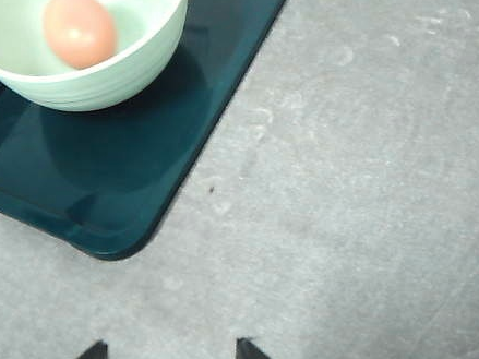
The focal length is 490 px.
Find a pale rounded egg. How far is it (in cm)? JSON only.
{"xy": [79, 25], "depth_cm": 29.0}
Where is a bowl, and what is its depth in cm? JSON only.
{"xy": [146, 7], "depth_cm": 32.2}
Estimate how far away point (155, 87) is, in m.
0.317
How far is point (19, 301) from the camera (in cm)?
27.5
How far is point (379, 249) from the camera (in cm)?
24.6
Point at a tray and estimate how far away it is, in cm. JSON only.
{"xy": [93, 178], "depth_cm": 29.6}
